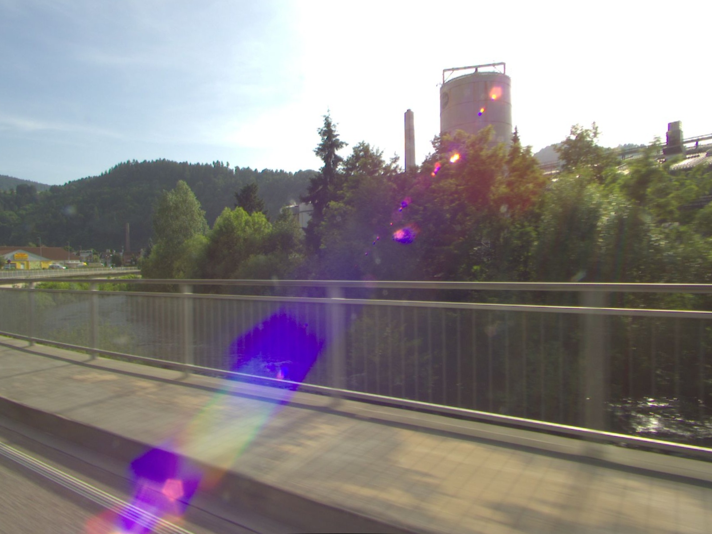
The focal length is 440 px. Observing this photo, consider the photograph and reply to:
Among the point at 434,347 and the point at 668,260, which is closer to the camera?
the point at 668,260

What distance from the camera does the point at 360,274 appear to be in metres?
28.2

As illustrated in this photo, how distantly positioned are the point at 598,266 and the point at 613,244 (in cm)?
135

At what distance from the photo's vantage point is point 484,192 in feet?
75.6

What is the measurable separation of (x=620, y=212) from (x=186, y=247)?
4236cm

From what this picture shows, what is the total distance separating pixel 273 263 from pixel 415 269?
14.1 metres

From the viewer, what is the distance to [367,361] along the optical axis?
21061 mm

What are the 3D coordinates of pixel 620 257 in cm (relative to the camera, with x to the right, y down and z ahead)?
(1047, -36, 1772)

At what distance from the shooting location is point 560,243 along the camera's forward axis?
20.7 metres

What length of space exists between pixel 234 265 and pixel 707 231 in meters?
33.3

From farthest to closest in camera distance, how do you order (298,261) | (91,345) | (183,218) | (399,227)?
(183,218), (298,261), (399,227), (91,345)

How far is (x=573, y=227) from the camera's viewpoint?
68.6 feet

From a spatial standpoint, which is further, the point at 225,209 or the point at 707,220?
the point at 225,209

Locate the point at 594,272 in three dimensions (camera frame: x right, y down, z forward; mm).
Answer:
(10101, 239, 18927)

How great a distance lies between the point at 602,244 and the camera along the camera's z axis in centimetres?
1857

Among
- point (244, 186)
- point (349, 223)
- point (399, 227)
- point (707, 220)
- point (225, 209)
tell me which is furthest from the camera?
point (244, 186)

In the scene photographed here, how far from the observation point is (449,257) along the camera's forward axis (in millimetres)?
23880

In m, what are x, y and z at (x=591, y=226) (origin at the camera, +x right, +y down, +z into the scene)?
(10.54, -1.75, 20.08)

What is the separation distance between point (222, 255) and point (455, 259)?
23.7 meters

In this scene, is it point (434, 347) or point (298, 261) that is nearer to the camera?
point (434, 347)

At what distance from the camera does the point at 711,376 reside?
19282 millimetres

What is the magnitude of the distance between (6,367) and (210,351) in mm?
3427

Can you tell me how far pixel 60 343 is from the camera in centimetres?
712
